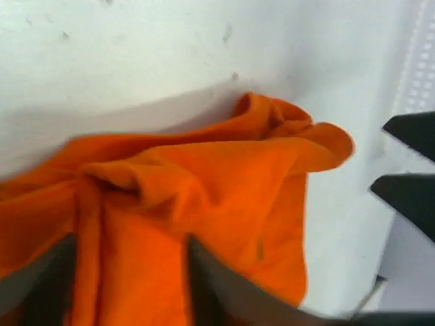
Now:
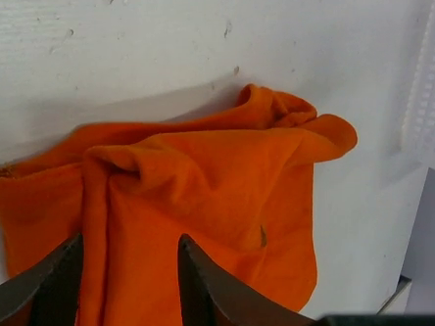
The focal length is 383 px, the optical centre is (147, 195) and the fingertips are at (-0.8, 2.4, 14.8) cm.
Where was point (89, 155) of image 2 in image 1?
[84, 173]
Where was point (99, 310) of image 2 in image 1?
out of view
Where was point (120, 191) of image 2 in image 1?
[115, 210]
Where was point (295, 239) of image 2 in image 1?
[287, 250]
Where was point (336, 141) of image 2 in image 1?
[333, 150]
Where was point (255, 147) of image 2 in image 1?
[255, 159]
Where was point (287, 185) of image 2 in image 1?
[281, 196]
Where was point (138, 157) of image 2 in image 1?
[138, 174]
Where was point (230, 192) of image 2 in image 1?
[231, 207]
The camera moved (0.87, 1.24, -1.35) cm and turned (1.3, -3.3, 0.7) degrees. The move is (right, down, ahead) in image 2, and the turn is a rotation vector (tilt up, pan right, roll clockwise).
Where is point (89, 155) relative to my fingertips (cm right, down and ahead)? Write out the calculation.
Match in image 1: (84, 173)
Lens distortion: small
Without the rotation = (84, 173) rotated by (-1.3, 3.3, -0.7) degrees = (106, 182)
Shift in y = 182 - 155 = 27 px
Pixels from centre = 182 - 195 = -13 px
Depth = (focal length * move down - pixels from centre * move ahead) / shift = (383 * 1.24 - (-13) * (-1.35)) / 27 = (474.92 - 17.55) / 27 = 457.37 / 27 = 16.9 cm
Right of the camera = (x - centre x) * depth / focal length = (89 - 147) * 16.9 / 383 = -2.6 cm
Down from the camera = (y - centre y) * depth / focal length = (155 - 195) * 16.9 / 383 = -1.8 cm
Offset = (right, down, depth) - fingertips = (-2.6, -1.8, 16.9) - (-0.8, 2.4, 14.8) = (-1.8, -4.2, 2.1) cm
Would the fingertips close on that exact spot? no
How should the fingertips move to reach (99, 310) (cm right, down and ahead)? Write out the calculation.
Match in image 1: out of view, so can't triangulate
Estimated depth ≈ 19.7 cm
Right of the camera = (x - centre x) * depth / focal length = (99 - 147) * 19.7 / 383 = -2.5 cm
Down from the camera = (y - centre y) * depth / focal length = (310 - 195) * 19.7 / 383 = 5.9 cm
Offset = (right, down, depth) - fingertips = (-2.5, 5.9, 19.7) - (-0.8, 2.4, 14.8) = (-1.7, 3.5, 4.9) cm
Would the fingertips close on that exact spot? no
